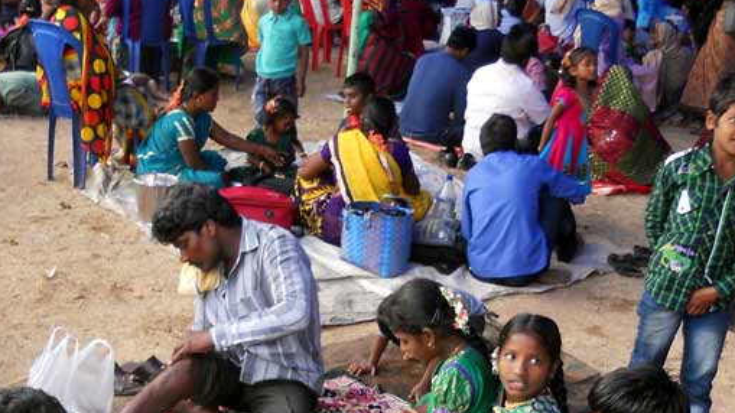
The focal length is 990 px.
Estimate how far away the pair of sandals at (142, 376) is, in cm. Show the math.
Edges: (114, 378), (166, 365)
Real size ≈ 23.6 cm
Apparent size = √((166 − 114)² + (378 − 365)²) = 54 px
Depth = focal length × real size / apparent size = 990 × 23.6 / 54 = 432.7 cm
